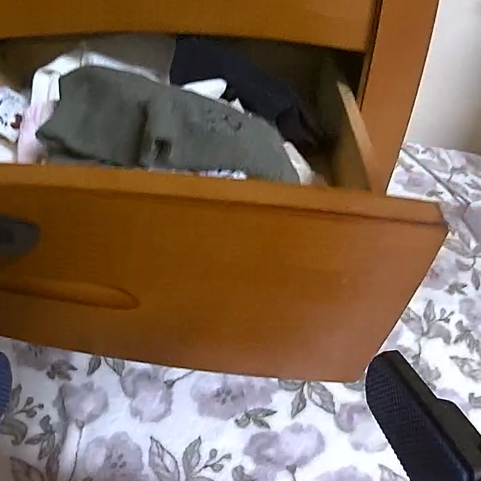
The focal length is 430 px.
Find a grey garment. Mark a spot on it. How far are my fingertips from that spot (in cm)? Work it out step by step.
Where the fingertips would meet: pixel (188, 342), depth: about 12.9 cm
Grey garment: pixel (113, 117), depth: about 24.6 cm
Ahead = object depth - fingertip depth = 24.6 - 12.9 = 11.7 cm
Right of the fingertips: about -4.4 cm
Down from the fingertips: about -10.1 cm
Total distance = sqrt(ahead^2 + right^2 + down^2) = sqrt(11.7^2 + (-4.4)^2 + (-10.1)^2) = 16.1 cm
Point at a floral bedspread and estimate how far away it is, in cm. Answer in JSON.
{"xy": [287, 461], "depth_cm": 32.7}
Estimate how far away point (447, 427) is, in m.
0.074
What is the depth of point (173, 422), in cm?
35.9
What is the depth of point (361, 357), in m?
0.234
